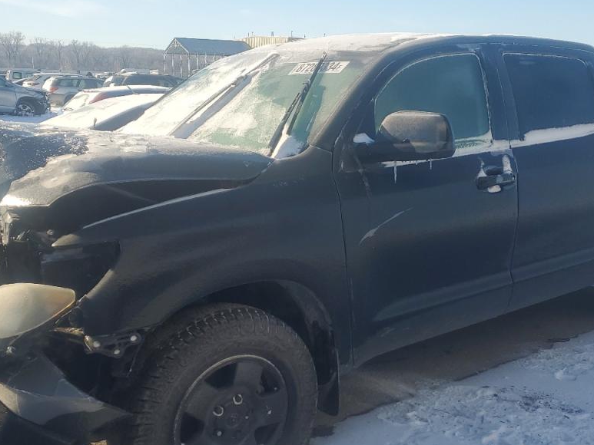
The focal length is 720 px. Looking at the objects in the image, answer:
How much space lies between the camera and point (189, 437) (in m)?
2.76

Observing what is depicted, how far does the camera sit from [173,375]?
2.60 m

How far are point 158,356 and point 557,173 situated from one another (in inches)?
96.3

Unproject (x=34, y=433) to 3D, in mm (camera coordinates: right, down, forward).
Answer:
(-849, 685, 2372)

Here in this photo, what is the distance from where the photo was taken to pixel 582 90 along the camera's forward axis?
4.27 metres

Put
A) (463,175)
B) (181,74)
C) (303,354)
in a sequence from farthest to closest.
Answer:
(181,74) → (463,175) → (303,354)

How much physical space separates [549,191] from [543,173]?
0.37 feet

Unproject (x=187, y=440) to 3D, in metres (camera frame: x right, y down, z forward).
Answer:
(-0.42, 0.83, 2.76)

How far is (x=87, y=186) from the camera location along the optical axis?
2.50 m

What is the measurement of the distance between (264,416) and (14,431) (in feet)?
3.08

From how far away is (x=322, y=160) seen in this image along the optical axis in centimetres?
306

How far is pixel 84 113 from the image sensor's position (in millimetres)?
7395

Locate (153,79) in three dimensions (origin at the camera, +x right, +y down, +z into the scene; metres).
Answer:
(-5.77, -5.76, 29.96)

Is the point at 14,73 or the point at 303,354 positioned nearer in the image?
the point at 303,354

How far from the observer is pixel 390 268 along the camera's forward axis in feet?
10.7

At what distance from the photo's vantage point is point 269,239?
9.31ft

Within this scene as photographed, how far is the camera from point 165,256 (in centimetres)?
258

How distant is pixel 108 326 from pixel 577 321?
12.1 ft

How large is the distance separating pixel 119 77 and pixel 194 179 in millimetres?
31273

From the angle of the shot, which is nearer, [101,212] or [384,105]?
[101,212]

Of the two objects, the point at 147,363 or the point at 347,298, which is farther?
the point at 347,298

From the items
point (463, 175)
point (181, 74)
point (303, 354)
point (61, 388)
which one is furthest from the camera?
point (181, 74)

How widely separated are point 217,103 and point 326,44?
2.15 feet
